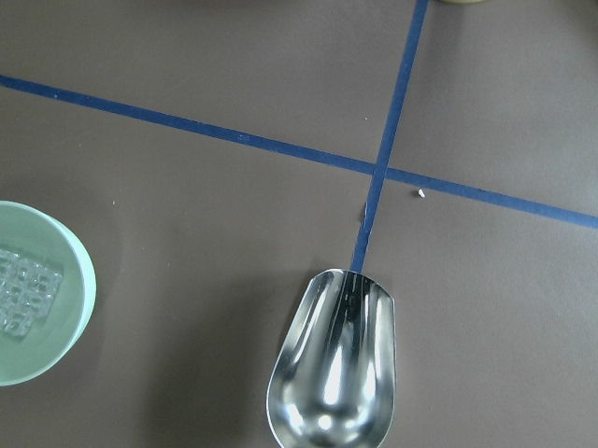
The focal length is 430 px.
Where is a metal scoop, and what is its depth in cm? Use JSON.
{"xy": [331, 387], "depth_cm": 34.5}
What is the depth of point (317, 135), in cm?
37.4
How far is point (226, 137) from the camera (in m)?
0.374
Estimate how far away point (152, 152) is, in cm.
37.4
